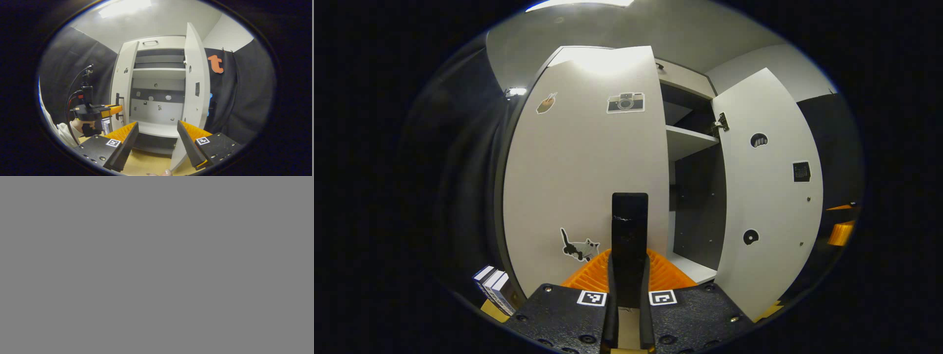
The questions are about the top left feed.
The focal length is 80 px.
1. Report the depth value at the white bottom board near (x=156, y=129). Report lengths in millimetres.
~543 millimeters
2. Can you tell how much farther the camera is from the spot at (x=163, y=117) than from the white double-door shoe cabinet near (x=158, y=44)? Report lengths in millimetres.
~259 millimeters
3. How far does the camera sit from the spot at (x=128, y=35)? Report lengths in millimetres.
~1501 millimeters
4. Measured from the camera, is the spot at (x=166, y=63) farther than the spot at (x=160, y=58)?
yes
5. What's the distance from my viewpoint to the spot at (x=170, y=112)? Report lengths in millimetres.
~711 millimeters
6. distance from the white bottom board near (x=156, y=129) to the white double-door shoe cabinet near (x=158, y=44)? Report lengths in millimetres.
~724 millimeters
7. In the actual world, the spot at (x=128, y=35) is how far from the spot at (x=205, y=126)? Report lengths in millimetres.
~2639 millimeters
